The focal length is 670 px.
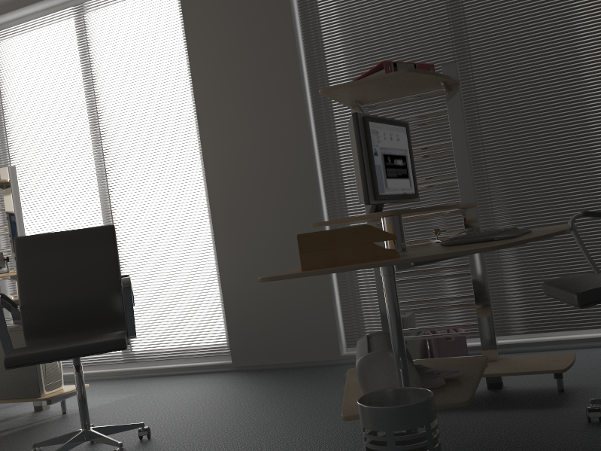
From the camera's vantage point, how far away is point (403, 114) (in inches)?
167

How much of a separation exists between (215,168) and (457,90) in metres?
1.97

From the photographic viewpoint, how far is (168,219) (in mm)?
4843

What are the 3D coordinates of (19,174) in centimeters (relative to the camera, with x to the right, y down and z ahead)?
(-225, -41, 531)

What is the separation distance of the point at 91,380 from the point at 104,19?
8.96 feet

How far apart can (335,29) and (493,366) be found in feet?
7.90

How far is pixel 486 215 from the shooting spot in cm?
407

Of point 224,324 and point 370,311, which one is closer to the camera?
point 370,311

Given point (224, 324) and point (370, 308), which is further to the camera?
point (224, 324)

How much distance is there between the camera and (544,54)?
393cm

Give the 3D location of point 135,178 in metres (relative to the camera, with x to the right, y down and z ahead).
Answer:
(-1.26, -0.36, 5.08)

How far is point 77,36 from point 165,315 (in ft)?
7.33

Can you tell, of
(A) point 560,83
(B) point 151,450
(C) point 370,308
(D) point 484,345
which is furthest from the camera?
(C) point 370,308

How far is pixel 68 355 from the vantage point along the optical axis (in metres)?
2.69

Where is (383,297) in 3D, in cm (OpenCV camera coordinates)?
(42, 36, 335)

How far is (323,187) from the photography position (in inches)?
177

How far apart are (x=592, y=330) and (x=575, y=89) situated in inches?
55.3

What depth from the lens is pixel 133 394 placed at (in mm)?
4254

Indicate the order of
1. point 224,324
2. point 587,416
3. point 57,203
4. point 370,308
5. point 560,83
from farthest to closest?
point 57,203 → point 224,324 → point 370,308 → point 560,83 → point 587,416

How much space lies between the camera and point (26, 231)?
17.4 feet

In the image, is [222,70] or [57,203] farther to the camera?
[57,203]

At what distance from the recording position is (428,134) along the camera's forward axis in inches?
164

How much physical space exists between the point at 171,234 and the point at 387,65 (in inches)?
102
